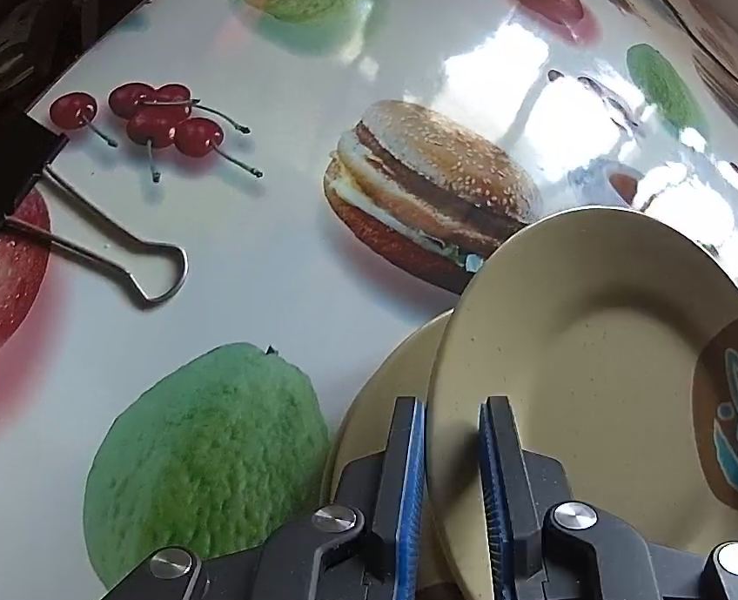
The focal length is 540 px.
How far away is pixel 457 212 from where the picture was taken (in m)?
0.211

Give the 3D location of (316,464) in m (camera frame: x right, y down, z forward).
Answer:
(-0.017, 0.050, 0.158)

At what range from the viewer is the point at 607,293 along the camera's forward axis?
6.07 inches

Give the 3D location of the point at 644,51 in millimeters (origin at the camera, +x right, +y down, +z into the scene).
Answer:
(209, -194, 342)

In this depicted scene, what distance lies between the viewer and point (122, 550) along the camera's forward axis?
0.128m

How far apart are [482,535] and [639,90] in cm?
32.2

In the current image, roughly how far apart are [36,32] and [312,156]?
0.425 m

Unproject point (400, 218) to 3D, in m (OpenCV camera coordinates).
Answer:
(0.012, -0.031, 0.201)

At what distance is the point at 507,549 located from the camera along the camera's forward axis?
2.88 inches

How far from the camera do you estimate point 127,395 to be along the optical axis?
0.477ft

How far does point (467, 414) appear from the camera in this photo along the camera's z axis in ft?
0.405

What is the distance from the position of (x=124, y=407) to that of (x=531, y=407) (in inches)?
4.57

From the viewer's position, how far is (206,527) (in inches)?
5.49

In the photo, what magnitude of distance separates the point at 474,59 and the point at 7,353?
0.247 m

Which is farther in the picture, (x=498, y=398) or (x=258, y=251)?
(x=258, y=251)

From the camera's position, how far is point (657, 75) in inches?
13.12

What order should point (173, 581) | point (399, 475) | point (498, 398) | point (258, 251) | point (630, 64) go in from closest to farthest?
point (173, 581) < point (399, 475) < point (498, 398) < point (258, 251) < point (630, 64)

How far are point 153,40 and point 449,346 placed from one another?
0.573 ft

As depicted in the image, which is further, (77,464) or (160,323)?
(160,323)

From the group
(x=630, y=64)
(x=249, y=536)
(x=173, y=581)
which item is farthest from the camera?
(x=630, y=64)

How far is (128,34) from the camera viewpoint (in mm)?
188

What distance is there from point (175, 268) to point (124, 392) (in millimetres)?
43

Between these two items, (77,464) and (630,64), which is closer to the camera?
(77,464)
